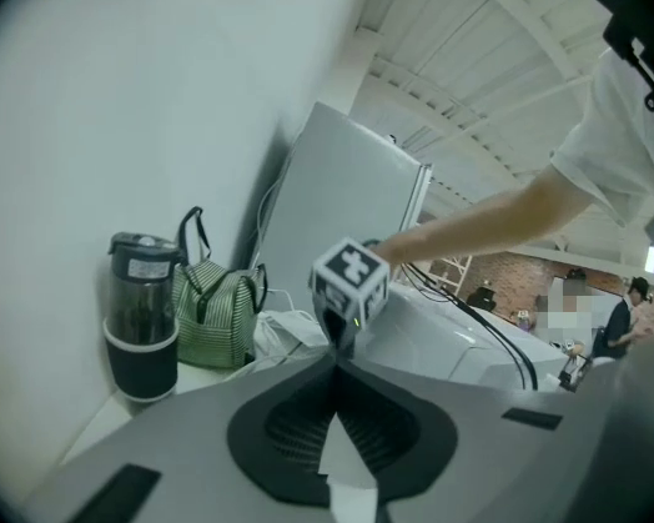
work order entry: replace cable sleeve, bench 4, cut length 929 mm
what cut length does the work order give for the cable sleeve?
the cut length is 929 mm.
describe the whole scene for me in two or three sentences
it's an indoor space with a white beamed ceiling, seen at a tilt through a wide-angle lens with grey and black gripper parts along the bottom. a clear and black container and a striped bag sit against a pale wall on the left, with a tall grey boxy thing behind them. someone in a white short-sleeved top reaches in from the right, and there are more people and a brick wall in the background.
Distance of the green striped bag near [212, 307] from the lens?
34 centimeters
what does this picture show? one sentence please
a fisheye view from a gripper shows a person's arm reaching in from the right near a black and white patterned cube, with a striped bag and a bottle-like container by the wall on the left.
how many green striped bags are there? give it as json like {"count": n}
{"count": 1}
